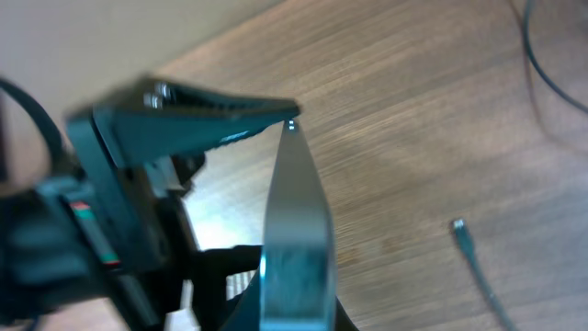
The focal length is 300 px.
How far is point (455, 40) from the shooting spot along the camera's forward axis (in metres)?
0.36

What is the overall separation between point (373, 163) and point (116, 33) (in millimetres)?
406

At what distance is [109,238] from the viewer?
0.12m

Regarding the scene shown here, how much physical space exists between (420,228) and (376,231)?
0.149 ft

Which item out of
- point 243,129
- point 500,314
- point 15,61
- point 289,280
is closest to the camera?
point 289,280

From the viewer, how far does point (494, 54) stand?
0.34m

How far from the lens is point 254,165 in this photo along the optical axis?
15.66 inches

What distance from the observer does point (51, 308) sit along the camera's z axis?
0.455 ft

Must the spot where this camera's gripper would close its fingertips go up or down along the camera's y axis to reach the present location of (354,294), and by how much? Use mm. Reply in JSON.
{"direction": "down", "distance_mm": 103}

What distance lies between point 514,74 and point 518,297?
0.23m

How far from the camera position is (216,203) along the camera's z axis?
1.314ft

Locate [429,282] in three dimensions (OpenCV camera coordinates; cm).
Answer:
(14.0, 11.9, 29.8)

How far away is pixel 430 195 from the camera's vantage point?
0.32 metres

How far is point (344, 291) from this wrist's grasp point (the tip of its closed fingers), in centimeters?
25.4

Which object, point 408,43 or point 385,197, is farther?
point 408,43

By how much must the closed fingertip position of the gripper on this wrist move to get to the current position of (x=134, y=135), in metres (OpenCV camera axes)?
(-0.057, -0.045, 0.013)

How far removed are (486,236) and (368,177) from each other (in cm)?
12.9

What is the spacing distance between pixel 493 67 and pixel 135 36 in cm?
48.3

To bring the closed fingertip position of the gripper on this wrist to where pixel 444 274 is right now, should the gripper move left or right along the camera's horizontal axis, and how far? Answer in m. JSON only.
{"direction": "right", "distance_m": 0.154}

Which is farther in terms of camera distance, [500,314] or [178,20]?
[178,20]

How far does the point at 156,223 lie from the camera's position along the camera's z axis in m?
0.14

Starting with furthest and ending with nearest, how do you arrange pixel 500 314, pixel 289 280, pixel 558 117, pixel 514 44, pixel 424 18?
pixel 424 18 > pixel 514 44 > pixel 558 117 > pixel 500 314 > pixel 289 280

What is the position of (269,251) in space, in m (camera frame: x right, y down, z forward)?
(-0.004, 0.017, 0.060)

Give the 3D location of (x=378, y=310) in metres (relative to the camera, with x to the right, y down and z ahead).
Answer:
(0.090, 0.150, 0.305)

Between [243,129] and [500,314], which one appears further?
[500,314]

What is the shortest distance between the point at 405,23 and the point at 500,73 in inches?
5.10

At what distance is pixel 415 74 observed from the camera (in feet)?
1.19
